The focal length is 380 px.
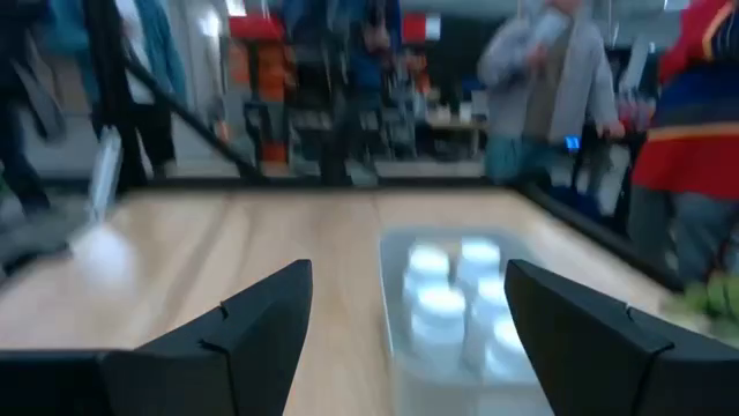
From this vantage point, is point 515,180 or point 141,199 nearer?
point 141,199

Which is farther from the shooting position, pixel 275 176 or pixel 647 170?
pixel 647 170

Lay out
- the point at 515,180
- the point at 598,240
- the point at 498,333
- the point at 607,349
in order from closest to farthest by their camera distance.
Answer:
the point at 607,349 < the point at 498,333 < the point at 598,240 < the point at 515,180

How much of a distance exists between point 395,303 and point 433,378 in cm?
16.7

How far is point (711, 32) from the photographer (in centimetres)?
115.6

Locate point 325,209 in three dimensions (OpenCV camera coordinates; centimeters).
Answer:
(-7.6, 0.0, 61.7)

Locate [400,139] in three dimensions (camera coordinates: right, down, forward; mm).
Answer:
(184, -445, 2357)

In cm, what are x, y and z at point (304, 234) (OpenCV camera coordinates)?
(-9.5, 3.5, 52.8)

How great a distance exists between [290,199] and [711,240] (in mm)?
1424

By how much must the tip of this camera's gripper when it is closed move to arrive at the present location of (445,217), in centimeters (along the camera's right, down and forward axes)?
(11.0, -0.5, 49.8)

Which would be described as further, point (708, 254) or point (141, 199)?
point (708, 254)

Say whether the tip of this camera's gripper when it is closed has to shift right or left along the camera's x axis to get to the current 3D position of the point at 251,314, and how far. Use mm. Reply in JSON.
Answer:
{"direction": "left", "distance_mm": 33}

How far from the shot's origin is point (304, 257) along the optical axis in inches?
18.37

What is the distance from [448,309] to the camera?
26.3 centimetres

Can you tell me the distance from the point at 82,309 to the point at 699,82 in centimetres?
167.7

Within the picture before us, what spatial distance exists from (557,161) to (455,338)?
1941 millimetres

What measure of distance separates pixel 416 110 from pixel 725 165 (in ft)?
4.958

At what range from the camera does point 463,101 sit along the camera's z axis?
2605mm

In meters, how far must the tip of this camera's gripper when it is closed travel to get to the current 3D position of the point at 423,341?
0.177

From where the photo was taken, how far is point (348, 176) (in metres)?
0.716

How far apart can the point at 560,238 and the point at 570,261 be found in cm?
7.2

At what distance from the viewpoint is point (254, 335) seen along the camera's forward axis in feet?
0.219

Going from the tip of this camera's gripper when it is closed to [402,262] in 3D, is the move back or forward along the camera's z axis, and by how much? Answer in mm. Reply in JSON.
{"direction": "forward", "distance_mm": 258}

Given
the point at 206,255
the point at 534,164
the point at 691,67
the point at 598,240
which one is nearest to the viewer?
the point at 206,255

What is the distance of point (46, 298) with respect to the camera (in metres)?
0.360

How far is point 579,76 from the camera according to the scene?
1.741m

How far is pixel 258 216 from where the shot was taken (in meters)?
0.578
